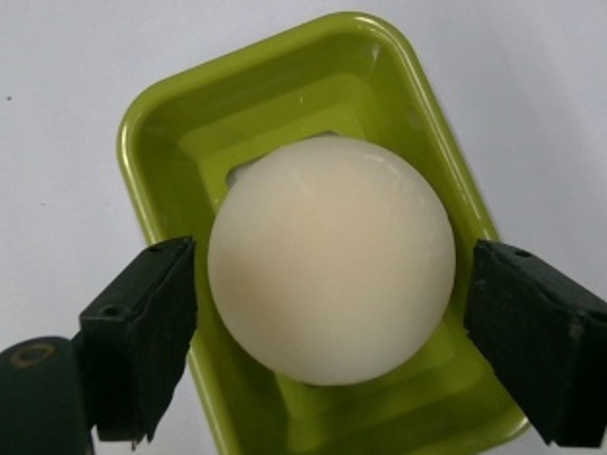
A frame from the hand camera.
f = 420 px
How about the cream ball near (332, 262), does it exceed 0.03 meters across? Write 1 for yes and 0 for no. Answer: 1
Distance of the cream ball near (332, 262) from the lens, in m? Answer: ~0.104 meters
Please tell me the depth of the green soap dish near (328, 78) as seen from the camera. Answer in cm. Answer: ~13.9 centimeters
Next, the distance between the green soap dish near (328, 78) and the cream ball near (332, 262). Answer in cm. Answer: ~6.9 centimeters
